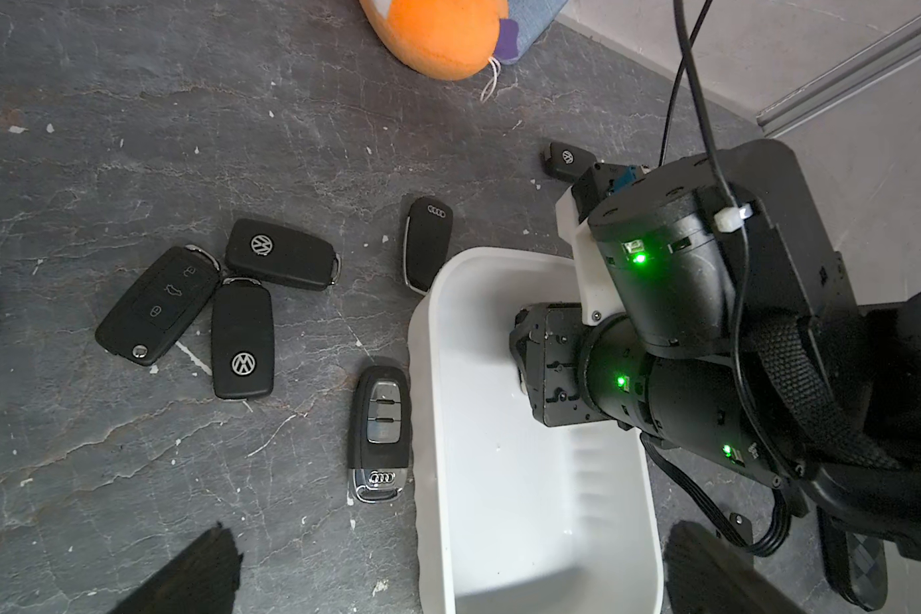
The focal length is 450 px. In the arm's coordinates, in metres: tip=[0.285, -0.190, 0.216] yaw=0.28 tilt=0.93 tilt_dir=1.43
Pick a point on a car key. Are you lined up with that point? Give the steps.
Car key: pixel (380, 431)
Where the gripper would land, going straight down: (289, 507)
Gap right in the picture ~ 0.049 m
Gap up in the picture ~ 0.042 m
Picture right, in the arm's axes = (cos(yaw), sin(yaw)) = (cos(0.28), sin(0.28)) = (0.961, 0.276)
Picture up, in the arm's axes = (-sin(yaw), cos(yaw)) = (-0.276, 0.961)
Move = gap right * picture right + gap up * picture up = 0.049 * (0.961, 0.276) + 0.042 * (-0.276, 0.961) = (0.035, 0.054) m
Target = tip + move = (0.285, -0.190) + (0.035, 0.054) = (0.320, -0.136) m
Length of the move = sqrt(0.035**2 + 0.054**2) = 0.064 m
Lined up (within 0.02 m)? 0.064 >= 0.02, so no
